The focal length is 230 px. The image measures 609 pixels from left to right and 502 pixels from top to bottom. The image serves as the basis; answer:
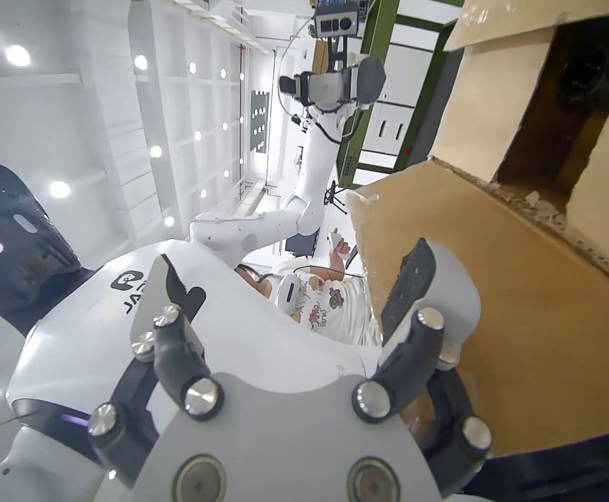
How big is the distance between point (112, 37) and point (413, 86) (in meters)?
4.511

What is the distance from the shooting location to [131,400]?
0.064 meters

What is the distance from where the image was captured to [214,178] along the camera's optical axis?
6602mm

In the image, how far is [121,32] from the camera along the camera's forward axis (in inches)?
130.71

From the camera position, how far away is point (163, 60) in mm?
4282

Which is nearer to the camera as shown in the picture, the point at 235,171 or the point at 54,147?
the point at 54,147

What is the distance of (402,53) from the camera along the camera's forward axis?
4.760ft

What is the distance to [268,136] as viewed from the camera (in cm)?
712.9

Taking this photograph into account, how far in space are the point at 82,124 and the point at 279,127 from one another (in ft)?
16.187

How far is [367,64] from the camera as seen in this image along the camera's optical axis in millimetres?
288

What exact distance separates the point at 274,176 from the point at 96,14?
529.1cm

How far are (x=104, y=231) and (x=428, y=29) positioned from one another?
491.6cm

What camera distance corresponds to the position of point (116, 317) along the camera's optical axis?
22.8 centimetres

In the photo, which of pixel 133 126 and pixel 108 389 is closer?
pixel 108 389

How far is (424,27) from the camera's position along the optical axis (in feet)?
2.741

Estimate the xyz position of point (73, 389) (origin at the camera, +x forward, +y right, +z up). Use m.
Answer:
(0.188, -0.200, -0.136)

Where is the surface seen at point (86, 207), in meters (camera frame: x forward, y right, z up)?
(3.455, -3.291, 0.509)

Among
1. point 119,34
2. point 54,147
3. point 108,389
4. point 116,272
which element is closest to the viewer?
point 108,389

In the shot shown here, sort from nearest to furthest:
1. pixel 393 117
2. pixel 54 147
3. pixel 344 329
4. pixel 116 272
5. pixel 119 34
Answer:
1. pixel 116 272
2. pixel 344 329
3. pixel 393 117
4. pixel 54 147
5. pixel 119 34

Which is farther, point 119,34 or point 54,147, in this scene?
point 119,34

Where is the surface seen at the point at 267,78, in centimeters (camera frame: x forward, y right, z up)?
(649.3, -81.6, 473.9)

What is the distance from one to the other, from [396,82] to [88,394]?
2.093 m

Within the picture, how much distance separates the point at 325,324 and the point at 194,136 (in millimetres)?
5974
